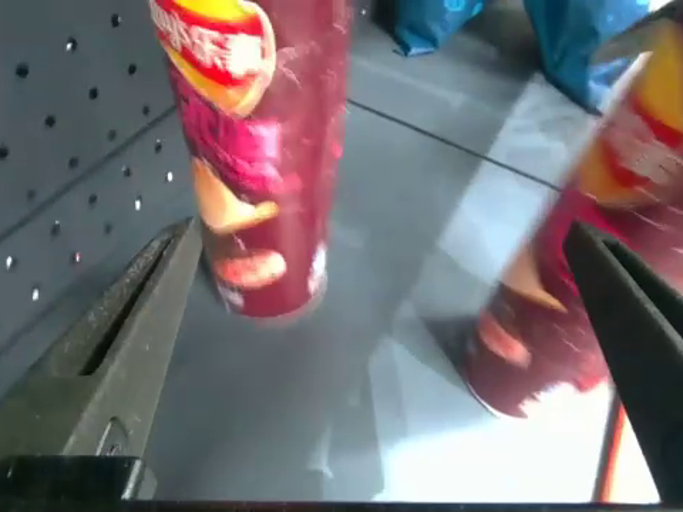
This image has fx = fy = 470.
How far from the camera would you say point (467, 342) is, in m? 0.25 meters.
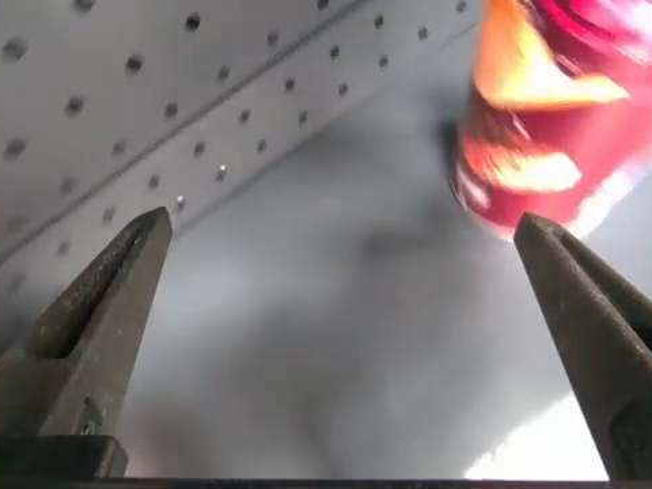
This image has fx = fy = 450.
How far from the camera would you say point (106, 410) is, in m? 0.09 meters.
